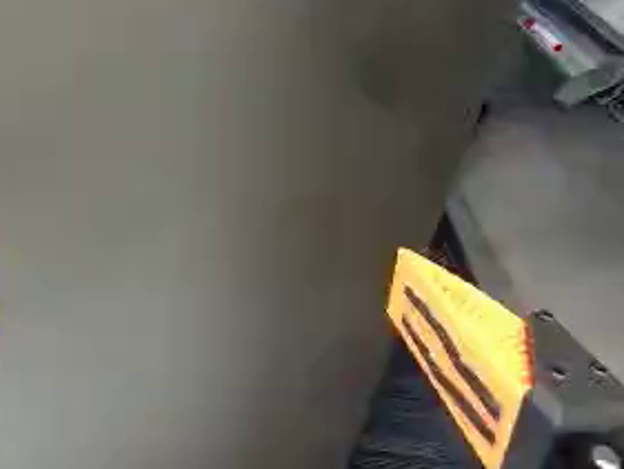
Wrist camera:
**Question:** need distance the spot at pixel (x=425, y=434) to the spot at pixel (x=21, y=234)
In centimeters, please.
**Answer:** around 97.1 cm

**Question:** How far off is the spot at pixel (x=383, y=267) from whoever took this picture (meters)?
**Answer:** around 0.594 m

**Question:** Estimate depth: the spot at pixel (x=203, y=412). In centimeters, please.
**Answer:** around 64.9 cm

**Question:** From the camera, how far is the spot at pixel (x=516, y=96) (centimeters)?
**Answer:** around 137.5 cm

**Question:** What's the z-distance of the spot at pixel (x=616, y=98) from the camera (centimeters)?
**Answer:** around 81.2 cm

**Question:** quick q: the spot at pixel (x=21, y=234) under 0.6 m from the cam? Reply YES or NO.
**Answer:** YES

